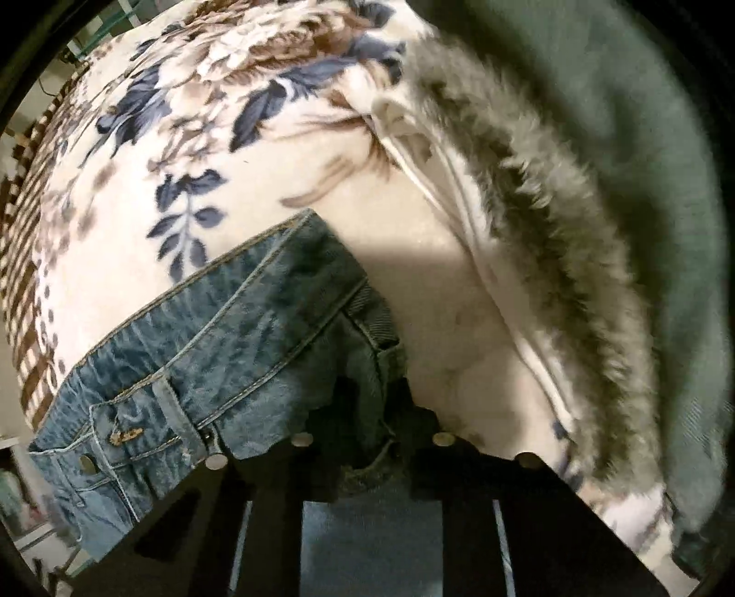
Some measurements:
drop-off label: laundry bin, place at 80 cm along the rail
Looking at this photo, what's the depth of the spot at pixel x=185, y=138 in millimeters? 148
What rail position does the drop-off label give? The label gives 80 cm along the rail.
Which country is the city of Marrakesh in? Marrakesh is in Morocco.
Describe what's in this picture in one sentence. A black gripper is at the waistband of a pair of blue jeans lying on a cream floral blanket, with a fur-trimmed item and a dark green garment on the right.
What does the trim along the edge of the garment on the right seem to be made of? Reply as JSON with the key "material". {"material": "faux fur"}
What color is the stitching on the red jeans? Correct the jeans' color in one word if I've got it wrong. Blue
